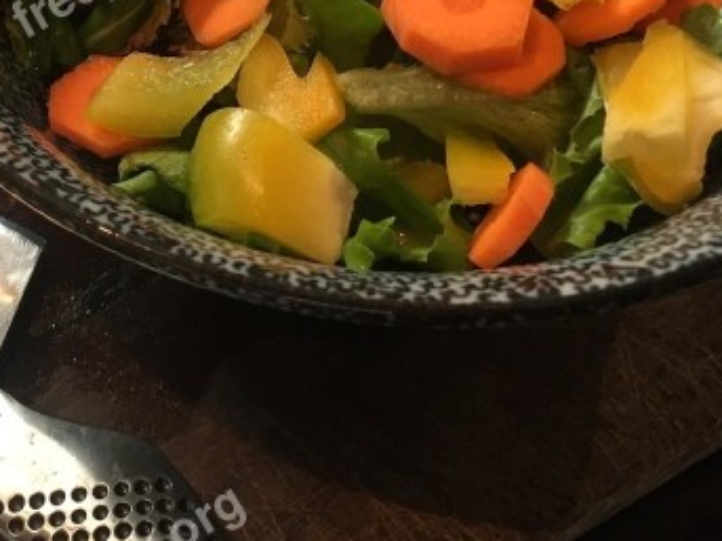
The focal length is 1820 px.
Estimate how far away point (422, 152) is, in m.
0.373
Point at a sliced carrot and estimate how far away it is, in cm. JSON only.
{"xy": [459, 9], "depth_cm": 36.5}
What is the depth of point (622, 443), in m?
0.382
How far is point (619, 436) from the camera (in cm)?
38.3
